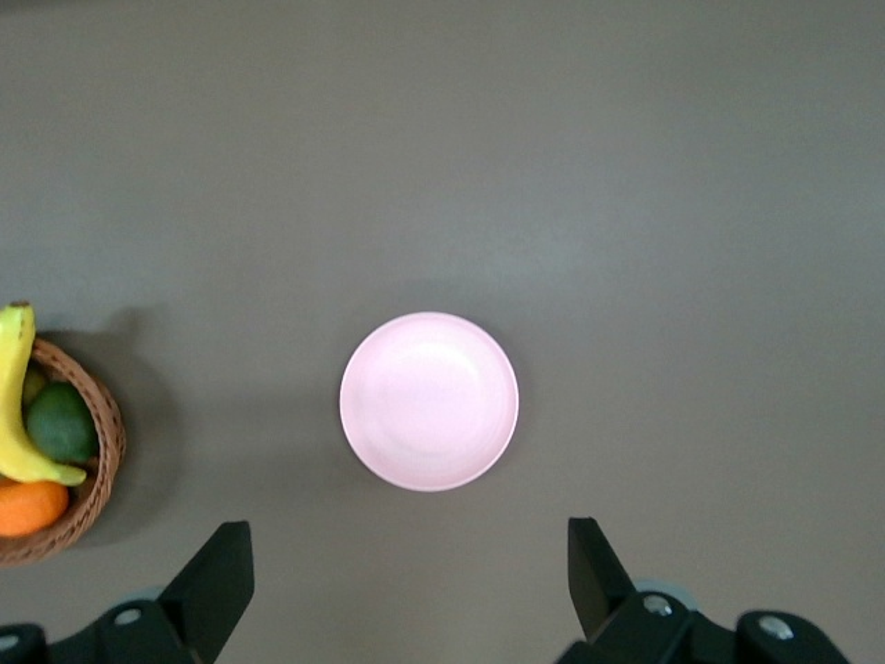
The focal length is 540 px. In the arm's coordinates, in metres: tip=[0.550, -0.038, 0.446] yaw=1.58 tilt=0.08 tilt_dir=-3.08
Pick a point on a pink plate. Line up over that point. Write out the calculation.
Pink plate: pixel (427, 401)
Going straight down, the gripper lands at: (435, 374)
Offset right in the image ≈ -0.008 m
Offset up in the image ≈ -0.031 m
Image right, in the arm's axes = (cos(yaw), sin(yaw)) = (cos(1.58), sin(1.58)) = (-0.009, 1.000)
Image up, in the arm's axes = (-sin(yaw), cos(yaw)) = (-1.000, -0.009)
Move = offset right * image right + offset up * image up = -0.008 * (-0.009, 1.000) + (-0.031) * (-1.000, -0.009) = (0.031, -0.008) m
Goal = tip + move = (0.550, -0.038) + (0.031, -0.008) = (0.581, -0.046) m
Distance to move = sqrt(0.031^2 + (-0.008)^2) = 0.032 m
Lined up already (within 0.02 m)? 0.032 >= 0.02, so no
